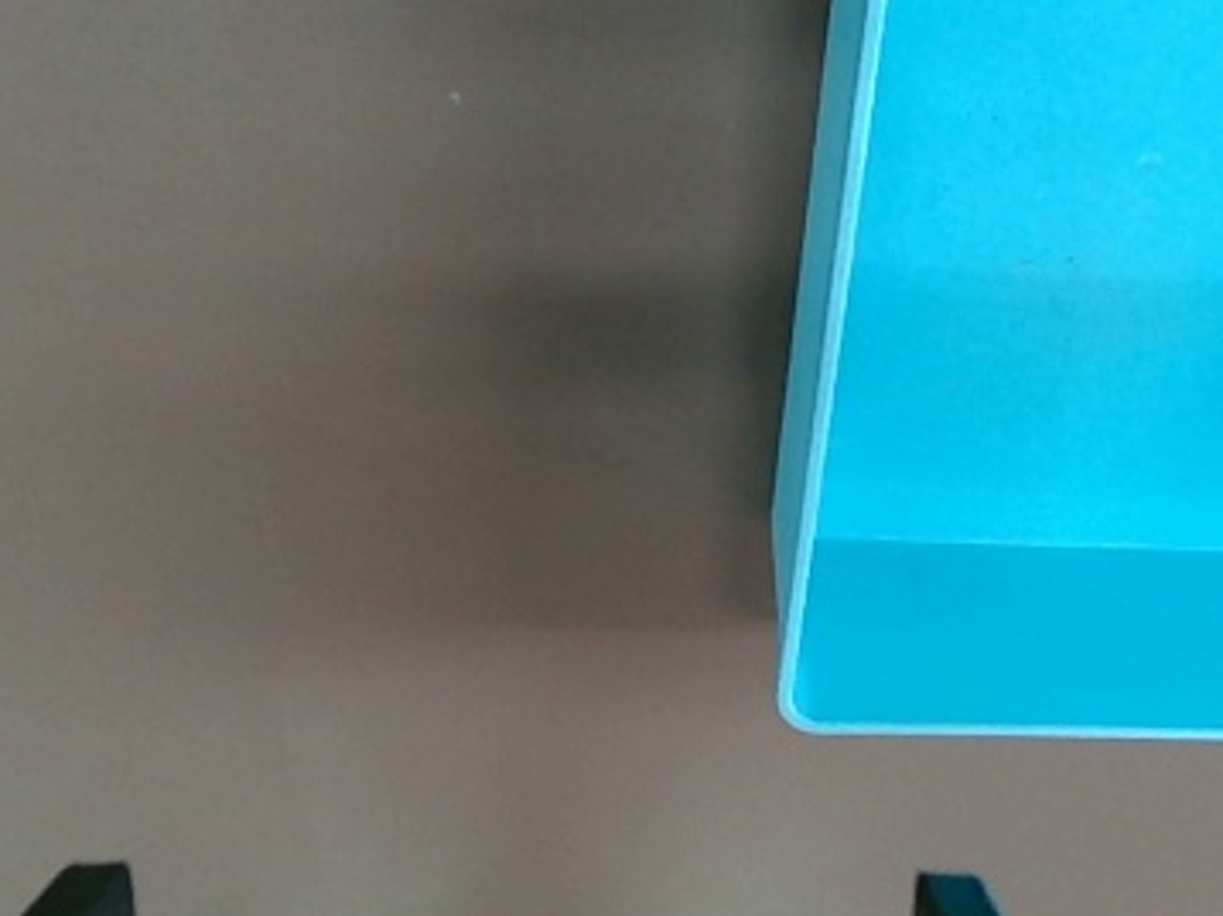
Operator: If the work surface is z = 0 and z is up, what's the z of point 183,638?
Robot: about 0.0 centimetres
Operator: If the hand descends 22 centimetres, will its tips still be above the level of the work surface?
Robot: yes
